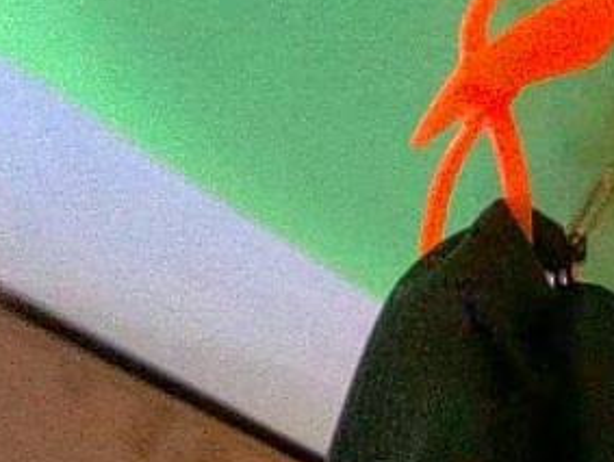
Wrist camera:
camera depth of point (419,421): 65 millimeters
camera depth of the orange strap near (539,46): 87 millimeters
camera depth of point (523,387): 70 millimeters
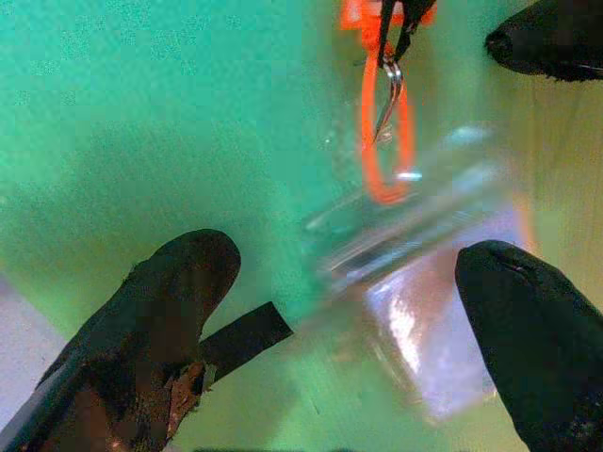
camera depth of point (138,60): 88 millimeters
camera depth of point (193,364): 80 millimeters
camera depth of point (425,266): 123 millimeters
